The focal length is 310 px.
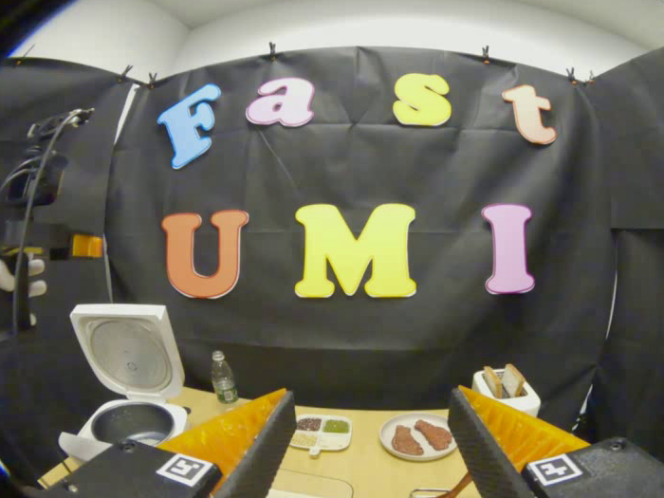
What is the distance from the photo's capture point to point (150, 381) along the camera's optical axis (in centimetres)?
50.2

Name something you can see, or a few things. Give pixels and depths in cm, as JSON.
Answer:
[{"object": "rice cooker", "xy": [125, 384], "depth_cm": 50.2}, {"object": "small bottle", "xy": [223, 378], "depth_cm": 69.3}, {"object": "divided dish", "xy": [322, 432], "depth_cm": 62.6}, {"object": "white holder", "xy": [507, 389], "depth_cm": 53.8}]

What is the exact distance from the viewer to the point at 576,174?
795 mm

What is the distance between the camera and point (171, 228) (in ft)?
2.930

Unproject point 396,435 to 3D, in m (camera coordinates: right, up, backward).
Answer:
(0.141, -0.500, -0.586)

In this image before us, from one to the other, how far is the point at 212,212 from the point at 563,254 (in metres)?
1.127

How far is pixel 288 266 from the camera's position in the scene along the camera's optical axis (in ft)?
2.917

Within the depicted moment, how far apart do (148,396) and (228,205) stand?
64.9 cm

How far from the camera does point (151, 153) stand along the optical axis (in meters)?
0.898

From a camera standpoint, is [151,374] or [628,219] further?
[628,219]

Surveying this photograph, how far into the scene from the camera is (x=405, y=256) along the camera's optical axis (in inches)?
34.03

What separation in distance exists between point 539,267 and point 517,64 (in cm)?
97.5

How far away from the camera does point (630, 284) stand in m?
0.625

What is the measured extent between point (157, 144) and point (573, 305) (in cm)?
154.9

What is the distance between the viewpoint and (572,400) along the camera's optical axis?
2.293ft

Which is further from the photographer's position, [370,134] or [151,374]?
[370,134]

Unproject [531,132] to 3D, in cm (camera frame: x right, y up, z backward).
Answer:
(68.2, 49.6, -84.2)

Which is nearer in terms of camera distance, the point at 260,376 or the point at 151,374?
the point at 151,374
